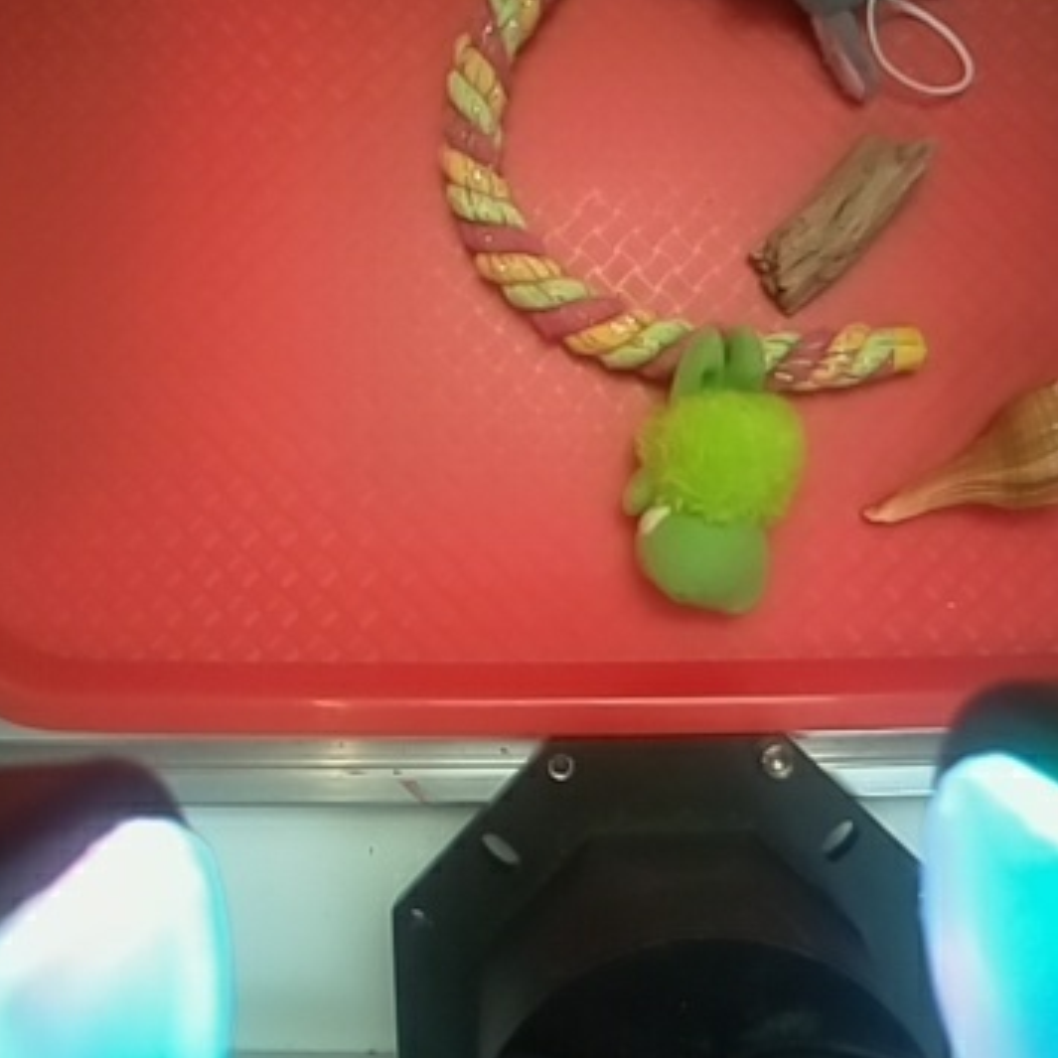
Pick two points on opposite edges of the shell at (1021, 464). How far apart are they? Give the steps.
True span ≈ 2.8 cm
Opposite edges: (990, 423), (1051, 504)
Span in pixels = sqrt((1051 - 990)^2 + (504 - 423)^2) = 101 px
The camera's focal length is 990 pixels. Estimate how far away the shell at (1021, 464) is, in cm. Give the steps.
Depth = focal length * true span / span in pixels = 990 * 2.8 / 101 = 27.4 cm
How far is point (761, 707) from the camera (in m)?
0.268
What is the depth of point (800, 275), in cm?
28.4
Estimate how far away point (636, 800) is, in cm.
26.6
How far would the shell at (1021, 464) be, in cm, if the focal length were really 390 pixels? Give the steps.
Depth = focal length * true span / span in pixels = 390 * 2.8 / 101 = 10.8 cm
